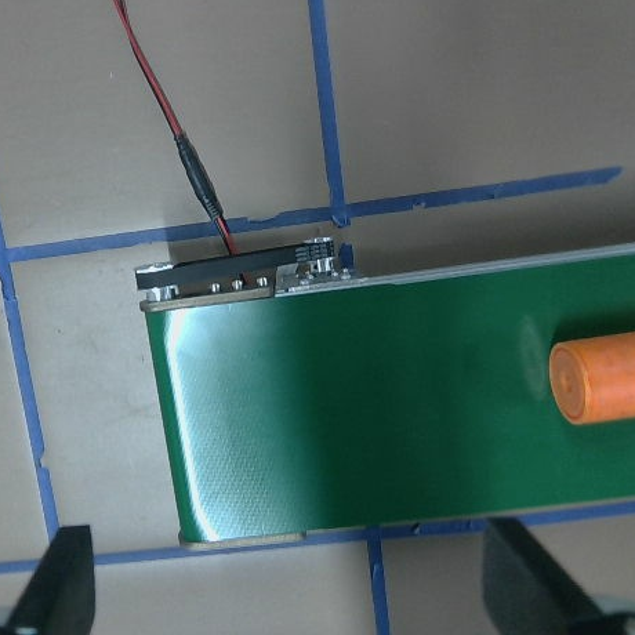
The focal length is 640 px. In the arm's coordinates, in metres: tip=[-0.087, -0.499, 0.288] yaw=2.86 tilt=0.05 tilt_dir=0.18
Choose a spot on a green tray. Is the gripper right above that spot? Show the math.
Green tray: at (381, 401)
Going straight down, the gripper lands at: (274, 350)
Offset right in the picture ≈ 0.065 m
Offset up in the picture ≈ -0.032 m
Picture right, in the arm's axes = (cos(yaw), sin(yaw)) = (cos(2.86), sin(2.86)) = (-0.961, 0.278)
Picture up, in the arm's axes = (-sin(yaw), cos(yaw)) = (-0.278, -0.961)
Move = offset right × picture right + offset up × picture up = 0.065 × (-0.961, 0.278) + (-0.032) × (-0.278, -0.961) = (-0.054, 0.049) m
Target = tip + move = (-0.087, -0.499) + (-0.054, 0.049) = (-0.141, -0.450) m
Distance to move = √((-0.054)² + 0.049²) = 0.073 m
Lined up (within 0.02 m)? 0.073 ≥ 0.02, so no
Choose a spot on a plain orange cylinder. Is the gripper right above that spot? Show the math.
Plain orange cylinder: at (608, 378)
Going straight down, the gripper lands at: (274, 350)
Offset right in the picture ≈ 0.181 m
Offset up in the picture ≈ -0.011 m
Picture right, in the arm's axes = (cos(yaw), sin(yaw)) = (cos(2.86), sin(2.86)) = (-0.961, 0.278)
Picture up, in the arm's axes = (-sin(yaw), cos(yaw)) = (-0.278, -0.961)
Move = offset right × picture right + offset up × picture up = 0.181 × (-0.961, 0.278) + (-0.011) × (-0.278, -0.961) = (-0.171, 0.061) m
Target = tip + move = (-0.087, -0.499) + (-0.171, 0.061) = (-0.258, -0.438) m
Distance to move = √((-0.171)² + 0.061²) = 0.182 m
Lined up (within 0.02 m)? 0.182 ≥ 0.02, so no
